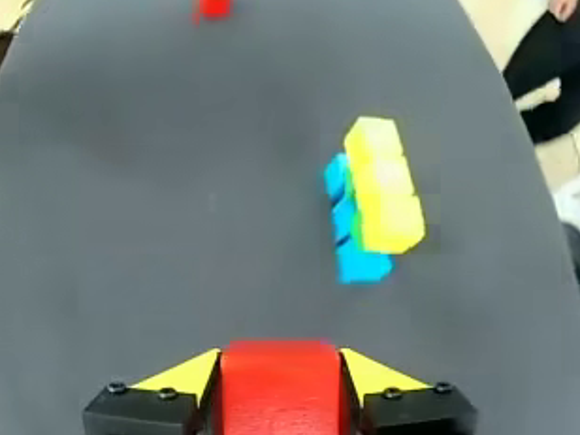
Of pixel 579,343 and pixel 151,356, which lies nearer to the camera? Pixel 151,356 is nearer.
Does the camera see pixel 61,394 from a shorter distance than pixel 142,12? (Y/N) Y
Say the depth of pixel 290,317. About 11.7 inches from the camera.
